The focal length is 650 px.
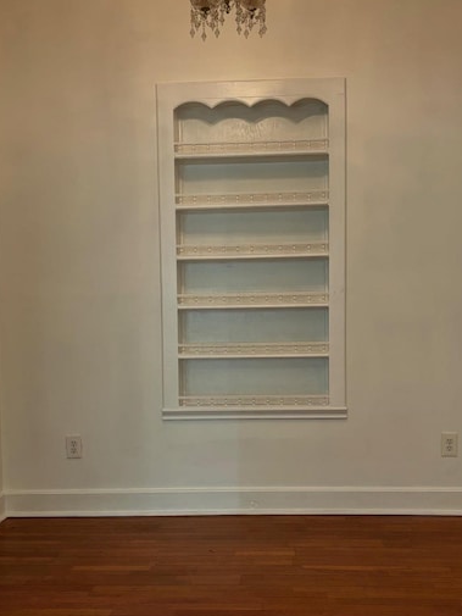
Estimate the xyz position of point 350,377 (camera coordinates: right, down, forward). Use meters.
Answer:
(0.67, 0.39, 3.59)

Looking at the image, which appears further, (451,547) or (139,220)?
(139,220)

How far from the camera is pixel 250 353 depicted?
3.74 m

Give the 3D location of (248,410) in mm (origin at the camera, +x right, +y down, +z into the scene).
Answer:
(98, 585, 3634)

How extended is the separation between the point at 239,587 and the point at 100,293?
1806 mm

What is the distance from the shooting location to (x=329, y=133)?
3616 millimetres

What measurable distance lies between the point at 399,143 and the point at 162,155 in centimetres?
131

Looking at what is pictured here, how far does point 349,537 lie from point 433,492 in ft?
2.07

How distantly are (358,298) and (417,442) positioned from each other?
87 cm

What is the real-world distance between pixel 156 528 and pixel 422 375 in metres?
1.69

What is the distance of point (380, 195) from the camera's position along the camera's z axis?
11.8 ft

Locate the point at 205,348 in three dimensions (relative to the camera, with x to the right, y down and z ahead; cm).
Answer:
(-15, 24, 380)

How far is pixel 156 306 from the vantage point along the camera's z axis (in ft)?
12.1

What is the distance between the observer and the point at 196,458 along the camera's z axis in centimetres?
366

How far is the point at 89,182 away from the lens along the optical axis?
3.71m

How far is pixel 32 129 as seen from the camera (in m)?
3.74

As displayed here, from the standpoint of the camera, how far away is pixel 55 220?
372 cm

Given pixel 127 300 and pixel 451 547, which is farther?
pixel 127 300

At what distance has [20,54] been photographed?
374cm

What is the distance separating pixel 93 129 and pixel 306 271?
1.45 metres
